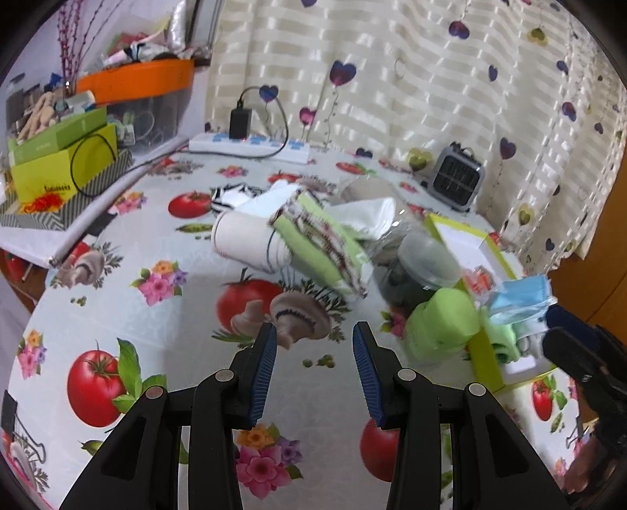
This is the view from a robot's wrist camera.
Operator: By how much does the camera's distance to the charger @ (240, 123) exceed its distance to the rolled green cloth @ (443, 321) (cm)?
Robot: 24.9 cm
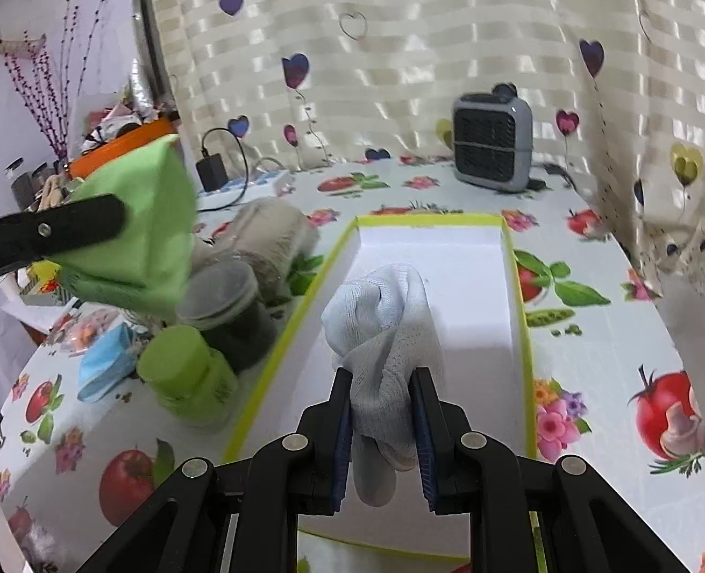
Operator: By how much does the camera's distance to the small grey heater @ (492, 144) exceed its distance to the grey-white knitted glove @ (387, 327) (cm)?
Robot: 25.5 cm
